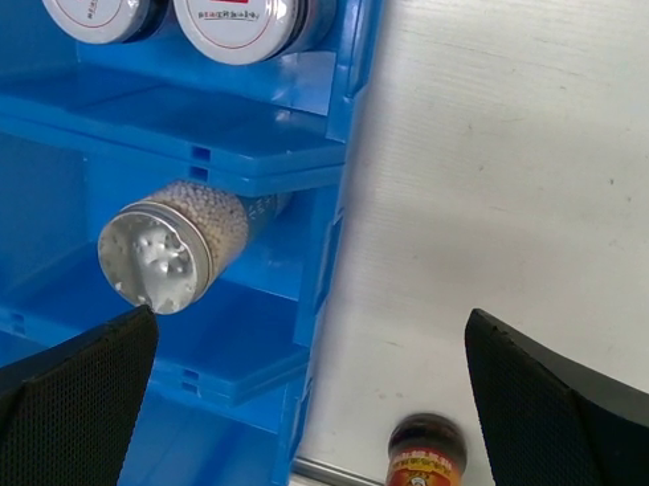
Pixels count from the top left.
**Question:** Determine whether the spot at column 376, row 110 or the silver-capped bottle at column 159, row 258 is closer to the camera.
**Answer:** Pretty sure it's the silver-capped bottle at column 159, row 258.

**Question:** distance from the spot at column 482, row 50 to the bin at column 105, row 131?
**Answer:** Around 0.228 metres, point to point.

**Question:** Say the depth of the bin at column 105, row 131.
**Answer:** Roughly 0.286 metres.

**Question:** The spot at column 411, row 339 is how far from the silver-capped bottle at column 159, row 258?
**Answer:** I'd say 0.231 metres.

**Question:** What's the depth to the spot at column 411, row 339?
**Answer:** I'd say 0.415 metres.

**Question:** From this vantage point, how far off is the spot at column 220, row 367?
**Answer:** It's roughly 0.345 metres from the lens.

